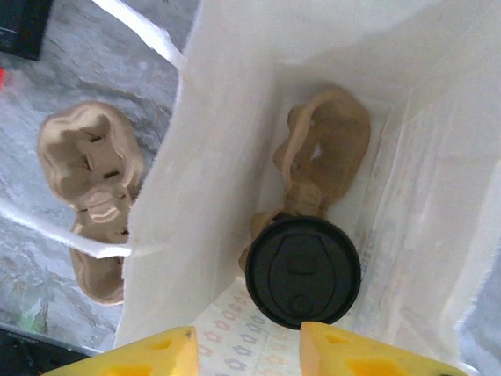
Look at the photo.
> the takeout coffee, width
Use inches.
3.3
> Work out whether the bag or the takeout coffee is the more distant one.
takeout coffee
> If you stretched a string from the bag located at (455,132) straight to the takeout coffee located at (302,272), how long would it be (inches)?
5.5
